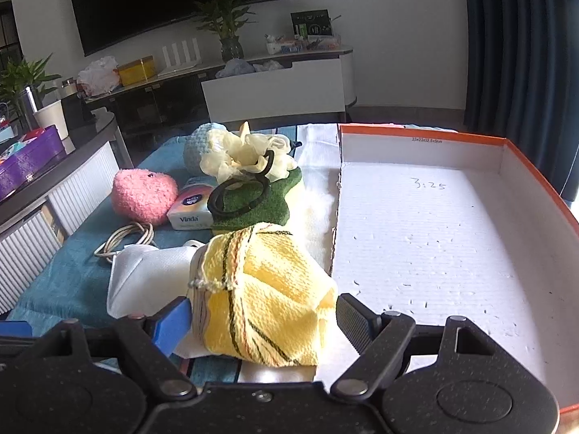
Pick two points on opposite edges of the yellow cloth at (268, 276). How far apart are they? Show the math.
True size: about 7.6 cm
Edge pixels: (249, 360), (280, 226)
Apparent size = sqrt((280 - 249)^2 + (360 - 226)^2) = 138 px
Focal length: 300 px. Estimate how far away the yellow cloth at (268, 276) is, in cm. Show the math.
Distance = focal length * true size / apparent size = 300 * 7.6 / 138 = 16.5 cm
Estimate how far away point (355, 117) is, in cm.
148.4
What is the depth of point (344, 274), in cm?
22.4
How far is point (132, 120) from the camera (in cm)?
151.4
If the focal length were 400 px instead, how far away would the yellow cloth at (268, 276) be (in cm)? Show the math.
Distance = focal length * true size / apparent size = 400 * 7.6 / 138 = 22.0 cm
